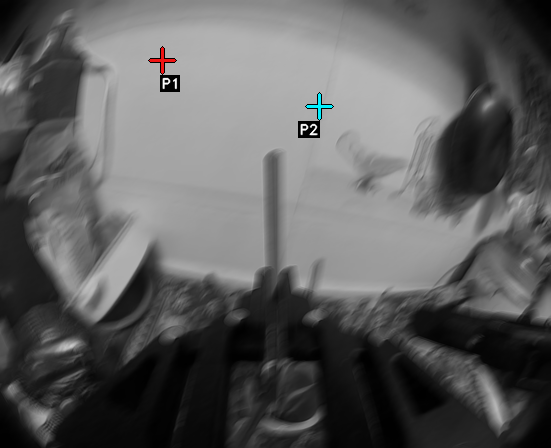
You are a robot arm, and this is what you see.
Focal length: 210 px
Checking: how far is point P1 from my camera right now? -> 202 mm
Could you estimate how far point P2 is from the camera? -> 255 mm
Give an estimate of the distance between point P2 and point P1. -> 241 mm
